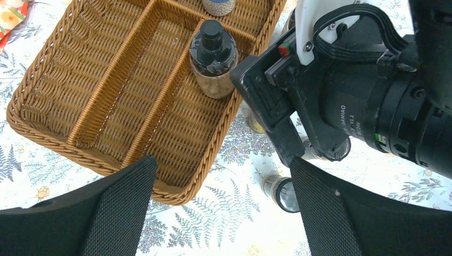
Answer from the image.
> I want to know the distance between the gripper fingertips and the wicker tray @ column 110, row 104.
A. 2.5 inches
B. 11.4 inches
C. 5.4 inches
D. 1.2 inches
B
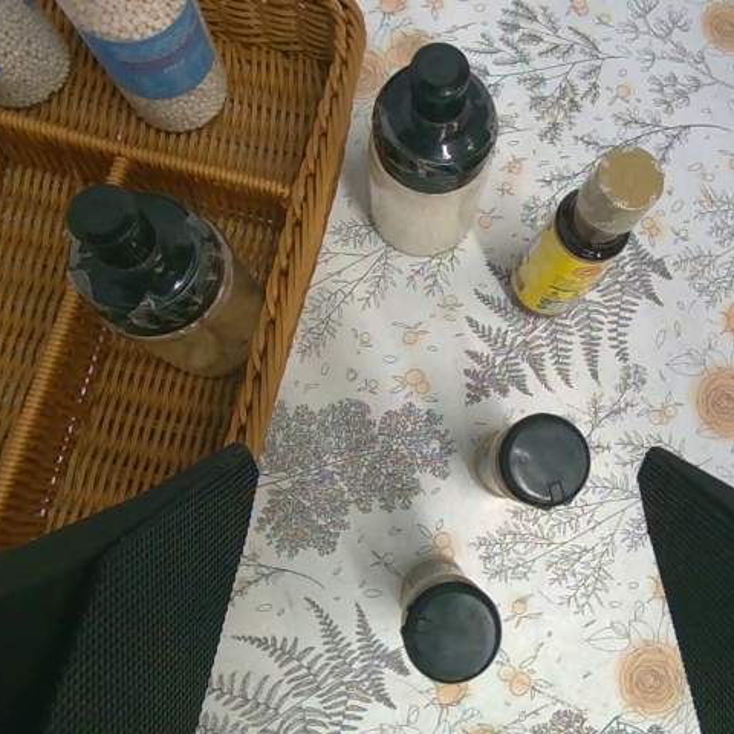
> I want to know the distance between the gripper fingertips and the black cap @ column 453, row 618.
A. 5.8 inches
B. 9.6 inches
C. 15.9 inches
A
